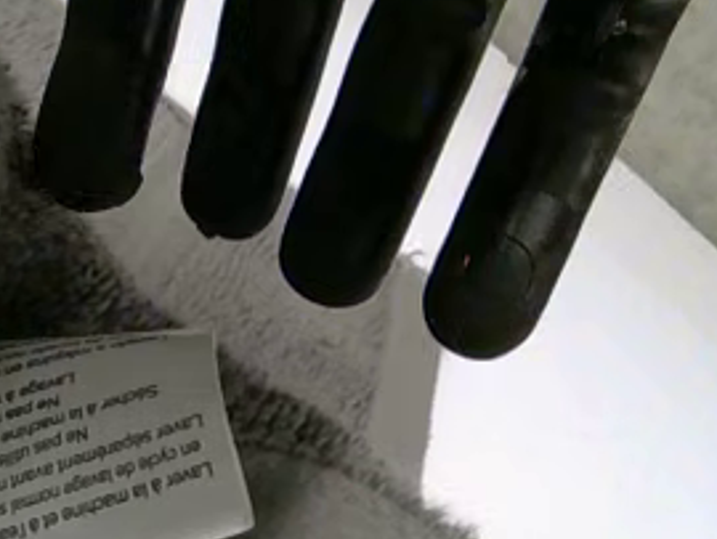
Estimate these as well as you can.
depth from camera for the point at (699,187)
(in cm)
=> 63.6
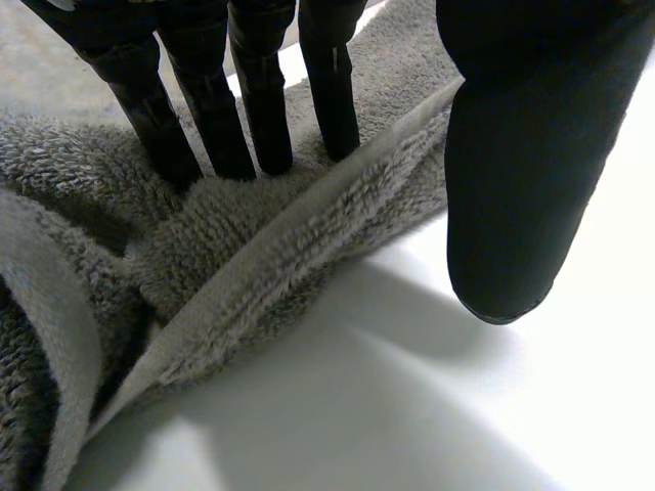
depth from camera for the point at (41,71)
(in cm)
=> 52.0
